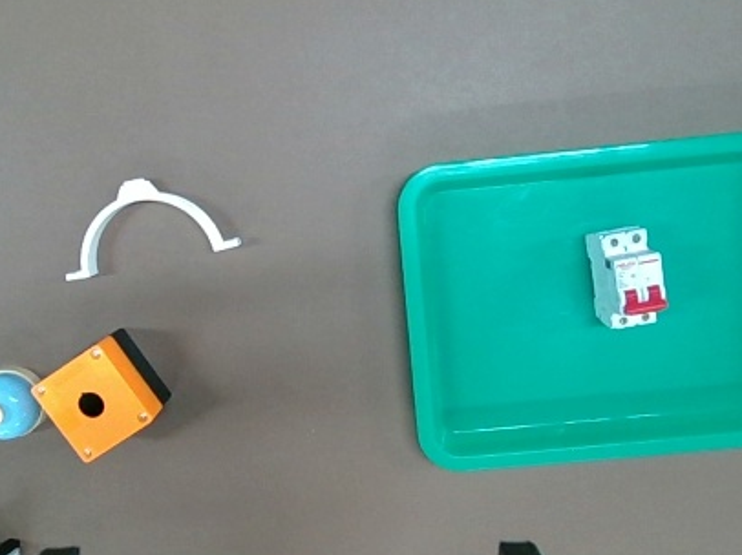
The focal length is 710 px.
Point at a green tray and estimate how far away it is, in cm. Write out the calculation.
Position in the image: (479, 335)
Endpoints: (602, 148), (630, 457)
Apparent size = √((630 − 602)² + (457 − 148)²) = 310 px
Actual size ≈ 26.3 cm
Distance from the camera = focal length × actual size ÷ apparent size = 710 × 26.3 ÷ 310 = 60.2 cm
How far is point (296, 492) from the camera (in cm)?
64.9
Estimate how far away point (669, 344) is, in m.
0.607
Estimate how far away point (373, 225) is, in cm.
59.9
